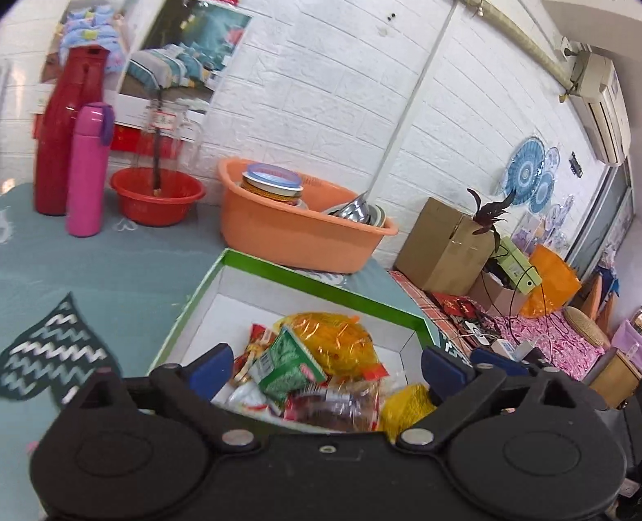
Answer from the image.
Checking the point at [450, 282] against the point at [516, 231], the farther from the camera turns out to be the point at [516, 231].
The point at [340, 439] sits 6 centimetres from the camera.
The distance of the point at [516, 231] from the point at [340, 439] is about 142 centimetres.
